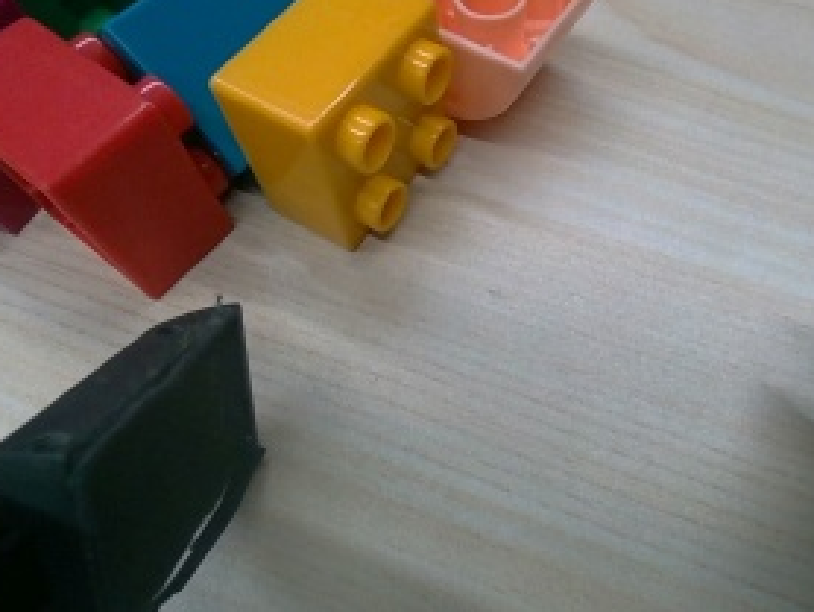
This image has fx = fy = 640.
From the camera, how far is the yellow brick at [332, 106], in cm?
8.8 cm
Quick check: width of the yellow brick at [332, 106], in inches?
1.6 in
